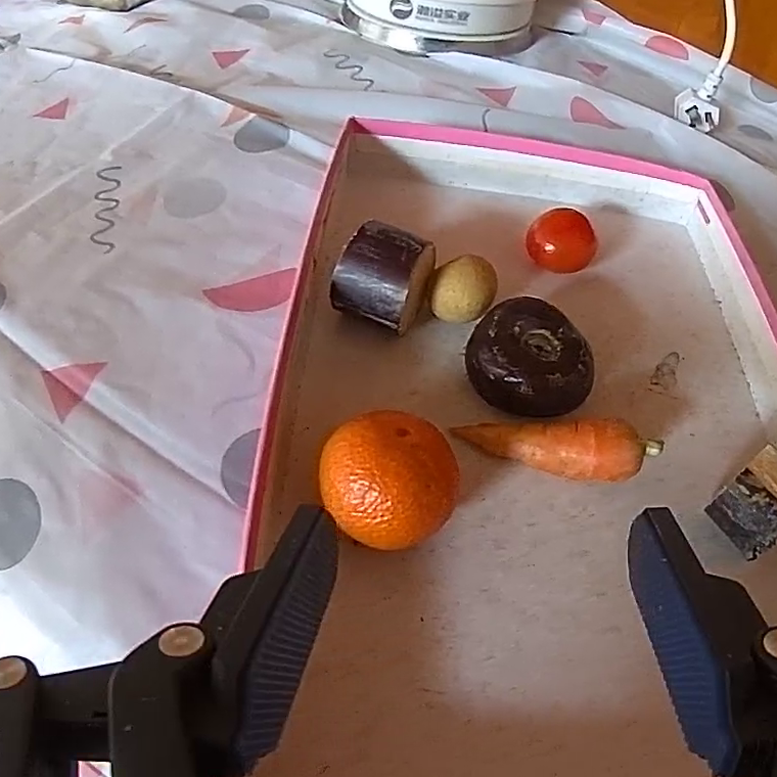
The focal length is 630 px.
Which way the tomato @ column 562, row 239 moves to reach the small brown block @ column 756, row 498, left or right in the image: right.
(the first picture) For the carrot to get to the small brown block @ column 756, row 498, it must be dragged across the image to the right.
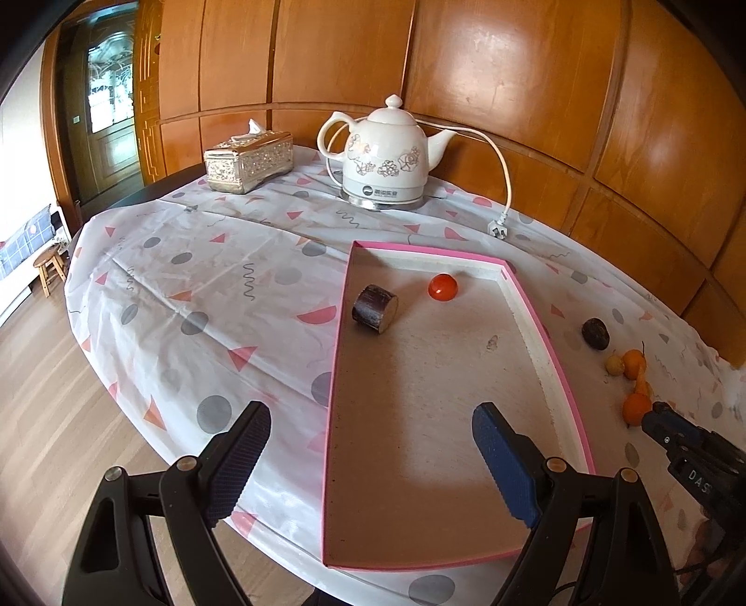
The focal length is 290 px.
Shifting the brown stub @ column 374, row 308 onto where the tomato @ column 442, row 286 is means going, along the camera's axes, 2.6 inches to the right, 1.0 inches up and 1.7 inches forward.
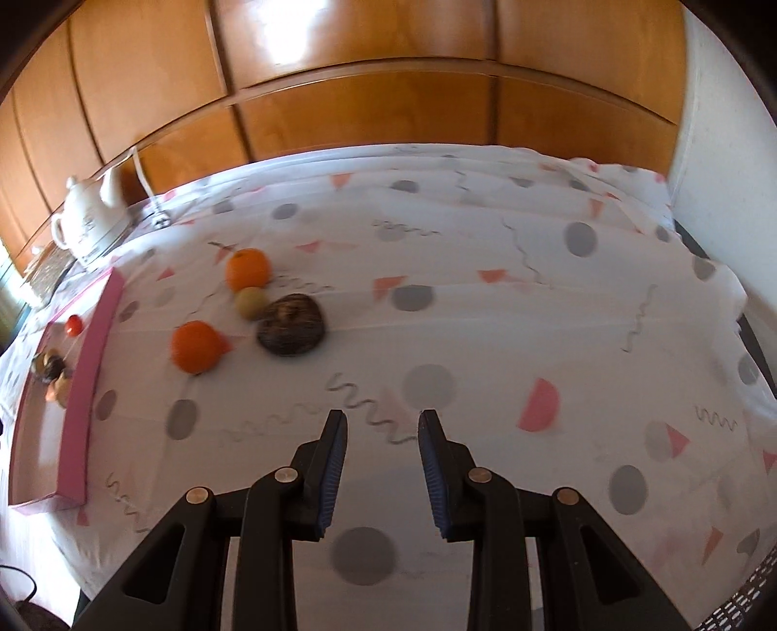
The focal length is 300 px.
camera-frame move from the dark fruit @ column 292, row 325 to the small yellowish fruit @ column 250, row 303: 1.6 inches to the left, 0.7 inches up and 1.0 inches forward
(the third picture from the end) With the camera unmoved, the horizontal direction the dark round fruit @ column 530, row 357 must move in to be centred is left.
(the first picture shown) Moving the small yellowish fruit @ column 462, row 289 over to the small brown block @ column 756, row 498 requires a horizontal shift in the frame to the right.
